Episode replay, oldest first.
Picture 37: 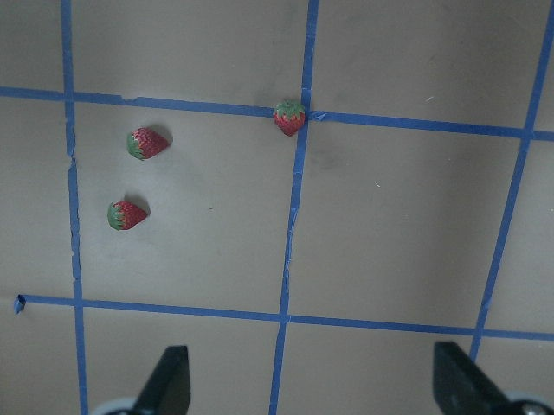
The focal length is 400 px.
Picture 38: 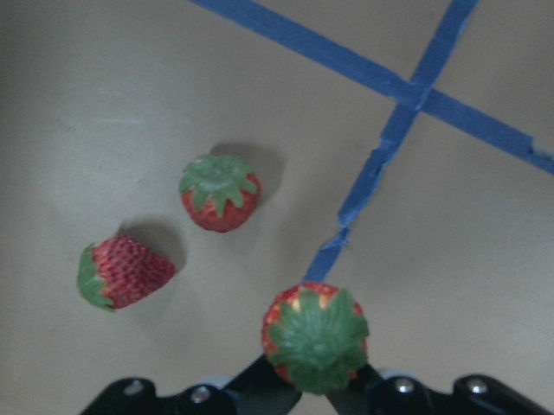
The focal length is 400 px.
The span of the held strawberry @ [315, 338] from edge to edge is 32 millimetres.
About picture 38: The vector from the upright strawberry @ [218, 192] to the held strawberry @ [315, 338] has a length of 64 millimetres.
